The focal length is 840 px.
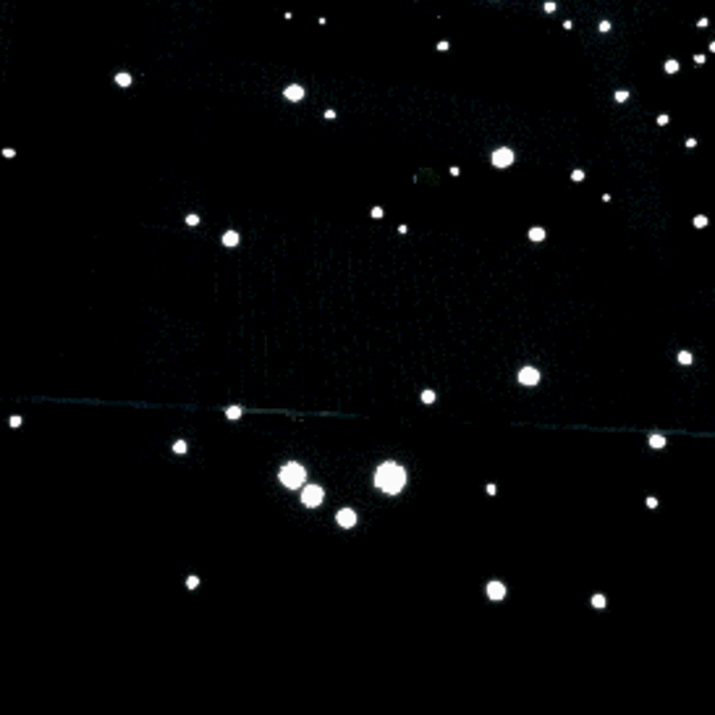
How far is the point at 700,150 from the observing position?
15717mm

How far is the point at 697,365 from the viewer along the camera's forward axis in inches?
542

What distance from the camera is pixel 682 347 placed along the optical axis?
45.2ft

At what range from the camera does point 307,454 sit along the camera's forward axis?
11125 mm

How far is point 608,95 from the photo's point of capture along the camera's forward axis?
15003 mm
